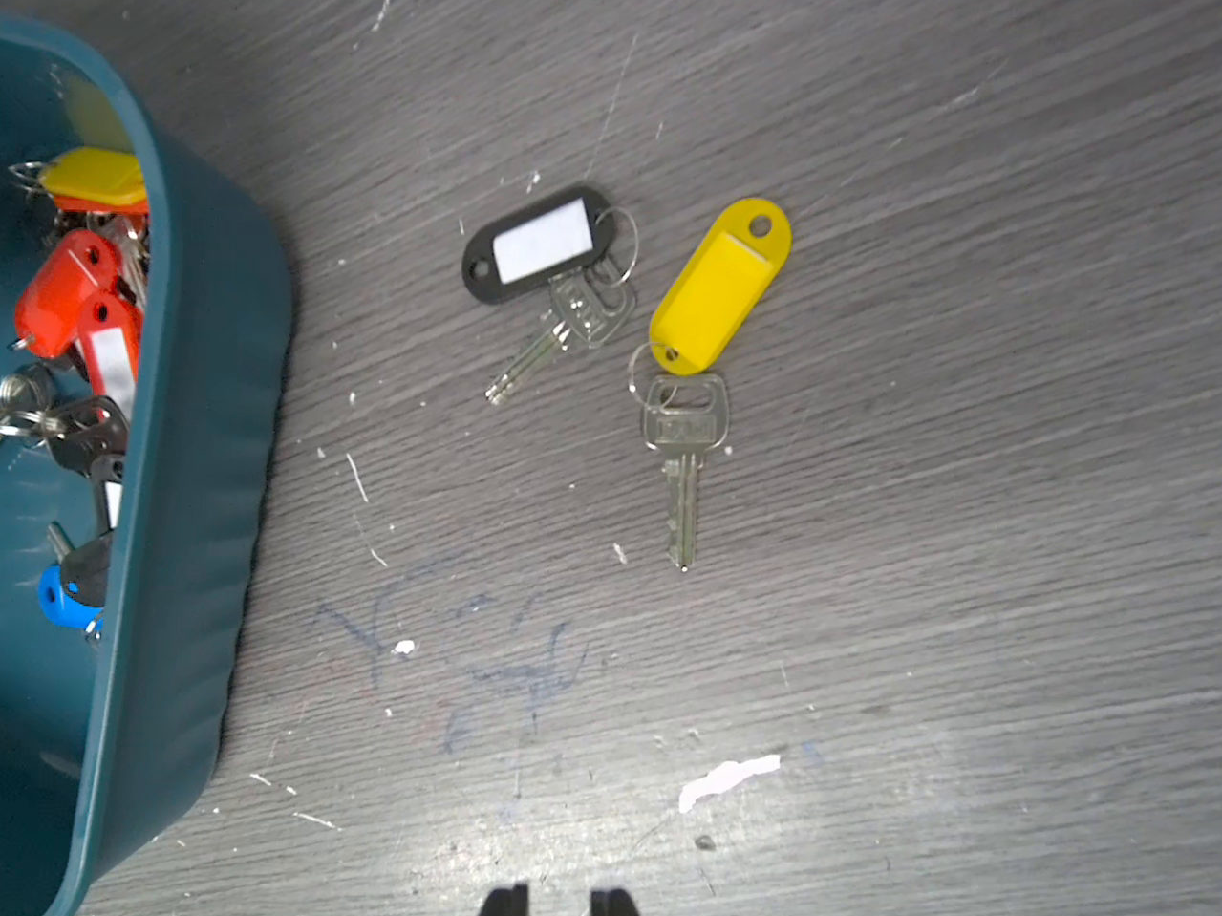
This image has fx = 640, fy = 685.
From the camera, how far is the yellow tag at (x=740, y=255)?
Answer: 17.8 centimeters
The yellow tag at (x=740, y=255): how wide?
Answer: 2.2 centimeters
